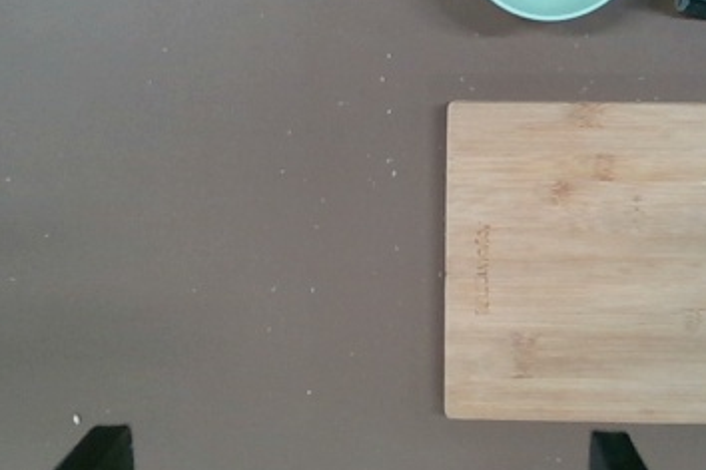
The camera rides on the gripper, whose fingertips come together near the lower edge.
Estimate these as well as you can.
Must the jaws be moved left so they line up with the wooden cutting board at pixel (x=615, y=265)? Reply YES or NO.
NO
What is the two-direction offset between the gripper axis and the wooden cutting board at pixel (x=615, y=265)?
Right: 15.4 centimetres and down: 5.5 centimetres
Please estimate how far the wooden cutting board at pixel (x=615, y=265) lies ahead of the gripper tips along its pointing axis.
Approx. 38.3 centimetres
